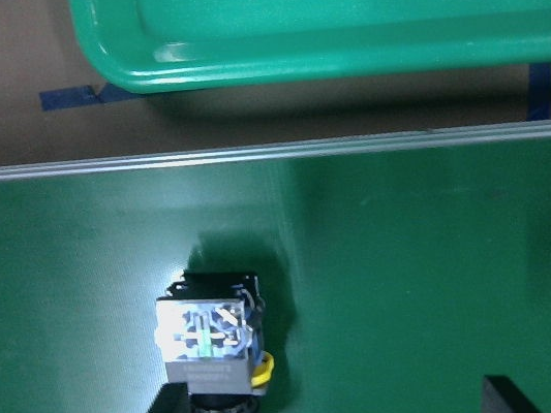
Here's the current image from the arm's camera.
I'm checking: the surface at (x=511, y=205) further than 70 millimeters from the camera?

Yep.

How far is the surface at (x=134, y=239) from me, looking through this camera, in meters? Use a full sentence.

In this image, the depth of the surface at (x=134, y=239) is roughly 0.199 meters.

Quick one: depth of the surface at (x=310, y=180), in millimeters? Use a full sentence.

The camera sees the surface at (x=310, y=180) at a depth of 181 millimeters.

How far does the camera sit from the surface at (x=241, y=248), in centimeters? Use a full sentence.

The depth of the surface at (x=241, y=248) is 19.3 centimeters.

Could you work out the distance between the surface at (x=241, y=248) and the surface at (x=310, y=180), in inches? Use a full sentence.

The 3D distance between the surface at (x=241, y=248) and the surface at (x=310, y=180) comes to 1.6 inches.

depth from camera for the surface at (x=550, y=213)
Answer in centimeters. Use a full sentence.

The range from the camera to the surface at (x=550, y=213) is 17.0 centimeters.

